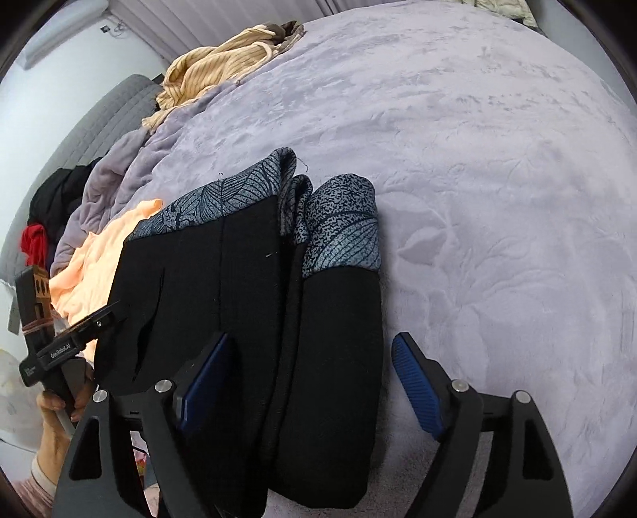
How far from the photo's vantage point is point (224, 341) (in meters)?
0.102

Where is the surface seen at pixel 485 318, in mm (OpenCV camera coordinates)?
(87, 23, 102)

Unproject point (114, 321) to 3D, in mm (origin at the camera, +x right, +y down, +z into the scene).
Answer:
(-182, 44, 165)

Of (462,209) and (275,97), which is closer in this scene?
(462,209)

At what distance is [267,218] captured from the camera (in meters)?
0.126

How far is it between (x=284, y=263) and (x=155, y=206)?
1.220ft

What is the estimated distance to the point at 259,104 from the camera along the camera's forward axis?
0.332m

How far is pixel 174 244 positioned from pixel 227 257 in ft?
0.237

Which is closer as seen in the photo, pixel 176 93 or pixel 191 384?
pixel 191 384

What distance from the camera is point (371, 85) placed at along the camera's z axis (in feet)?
0.735

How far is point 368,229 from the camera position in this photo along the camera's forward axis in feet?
0.387

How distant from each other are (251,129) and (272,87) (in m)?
0.142

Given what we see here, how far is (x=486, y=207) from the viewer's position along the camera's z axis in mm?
122

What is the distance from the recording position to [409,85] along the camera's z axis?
7.73 inches

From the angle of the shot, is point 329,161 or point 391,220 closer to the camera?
point 391,220

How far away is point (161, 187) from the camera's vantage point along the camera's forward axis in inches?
15.34

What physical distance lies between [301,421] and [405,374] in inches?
1.86
